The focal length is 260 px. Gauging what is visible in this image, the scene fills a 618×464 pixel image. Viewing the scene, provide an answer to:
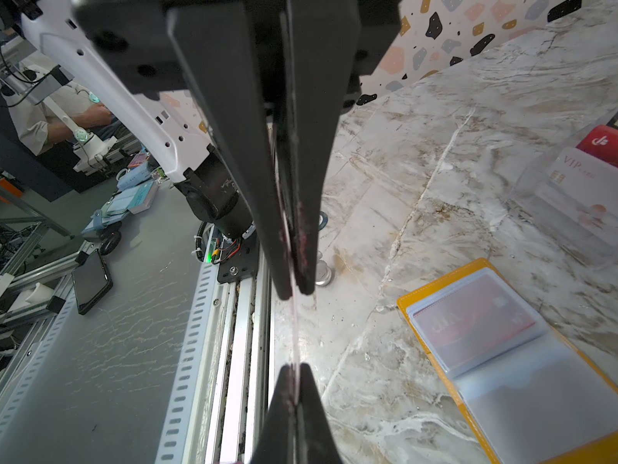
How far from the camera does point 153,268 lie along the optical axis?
49.8 centimetres

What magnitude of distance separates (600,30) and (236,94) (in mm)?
664

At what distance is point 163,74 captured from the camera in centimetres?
8.0

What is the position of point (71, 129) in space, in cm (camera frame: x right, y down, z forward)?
(-96.3, -38.7, 99.8)

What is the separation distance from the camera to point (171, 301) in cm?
43.0

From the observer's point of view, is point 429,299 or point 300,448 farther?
point 429,299

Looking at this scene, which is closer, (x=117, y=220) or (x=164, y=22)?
(x=164, y=22)

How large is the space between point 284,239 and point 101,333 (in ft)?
1.767

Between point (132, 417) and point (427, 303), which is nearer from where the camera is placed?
point (427, 303)

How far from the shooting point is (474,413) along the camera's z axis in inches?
8.73

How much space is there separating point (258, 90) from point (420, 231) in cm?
31.8

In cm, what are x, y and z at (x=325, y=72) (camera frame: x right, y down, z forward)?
(0.4, -4.0, 7.0)

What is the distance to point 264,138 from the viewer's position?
7.1 centimetres

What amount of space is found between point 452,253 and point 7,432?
0.708 m

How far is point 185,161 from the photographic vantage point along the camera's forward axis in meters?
0.332

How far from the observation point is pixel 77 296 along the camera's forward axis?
0.525 metres

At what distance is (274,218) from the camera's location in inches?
3.08
